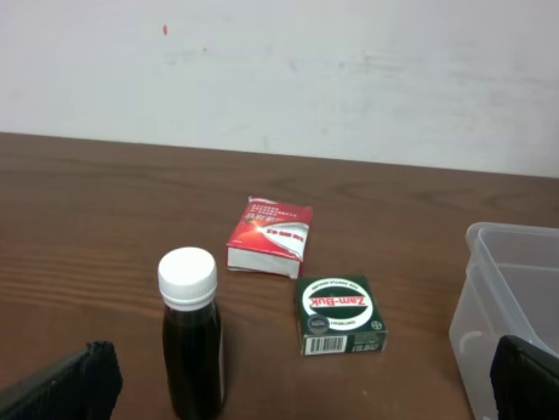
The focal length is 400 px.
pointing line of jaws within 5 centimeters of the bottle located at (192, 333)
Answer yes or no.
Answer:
no
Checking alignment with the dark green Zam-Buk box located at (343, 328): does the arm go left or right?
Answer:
right
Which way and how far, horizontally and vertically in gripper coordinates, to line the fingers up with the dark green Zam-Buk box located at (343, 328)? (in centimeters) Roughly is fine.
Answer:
3 to the right and 13 down
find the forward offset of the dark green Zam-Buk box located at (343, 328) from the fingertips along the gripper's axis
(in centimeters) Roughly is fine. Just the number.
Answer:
15
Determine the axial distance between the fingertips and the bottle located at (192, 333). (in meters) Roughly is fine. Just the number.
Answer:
0.09
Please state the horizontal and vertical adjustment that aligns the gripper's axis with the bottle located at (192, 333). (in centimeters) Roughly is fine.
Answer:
5 to the left and 7 down
